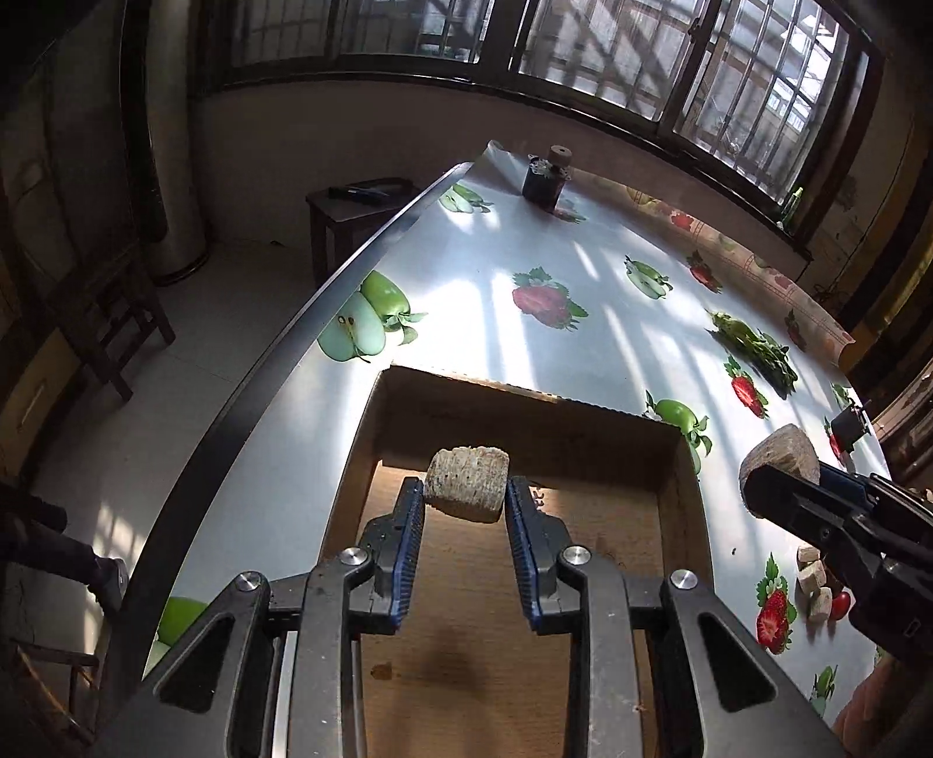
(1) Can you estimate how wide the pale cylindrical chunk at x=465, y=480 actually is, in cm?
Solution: roughly 2.6 centimeters
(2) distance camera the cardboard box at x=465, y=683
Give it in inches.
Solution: Approximately 5.3 inches.
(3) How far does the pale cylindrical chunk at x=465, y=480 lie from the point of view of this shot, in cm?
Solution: Looks like 11.0 centimeters.
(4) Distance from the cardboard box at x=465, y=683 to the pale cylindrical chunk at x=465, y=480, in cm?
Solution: Best guess: 11.7 centimeters.
